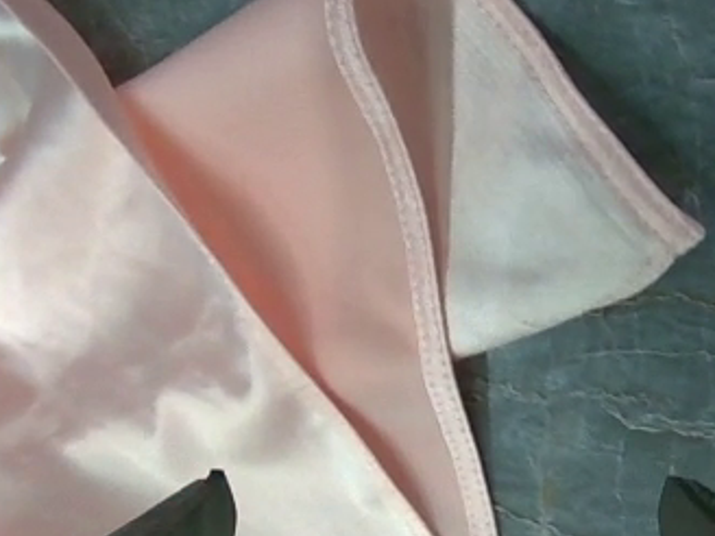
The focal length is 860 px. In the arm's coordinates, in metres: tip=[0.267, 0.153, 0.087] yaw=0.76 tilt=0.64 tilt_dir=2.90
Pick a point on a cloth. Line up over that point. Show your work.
Cloth: pixel (59, 293)
Spot straight below the gripper: (558, 370)
Gap right in the picture ≈ -0.161 m
Gap up in the picture ≈ 0.007 m
Picture right, in the arm's axes = (cos(yaw), sin(yaw)) = (cos(0.76), sin(0.76)) = (0.725, 0.689)
Picture up, in the arm's axes = (-sin(yaw), cos(yaw)) = (-0.689, 0.725)
Move = gap right × picture right + gap up × picture up = -0.161 × (0.725, 0.689) + 0.007 × (-0.689, 0.725) = (-0.122, -0.106) m
New position = tip + move = (0.267, 0.153) + (-0.122, -0.106) = (0.145, 0.047) m
Length of the move = √((-0.122)² + (-0.106)²) = 0.162 m
Lined up to begin with (within 0.02 m)? 0.162 ≥ 0.02, so no
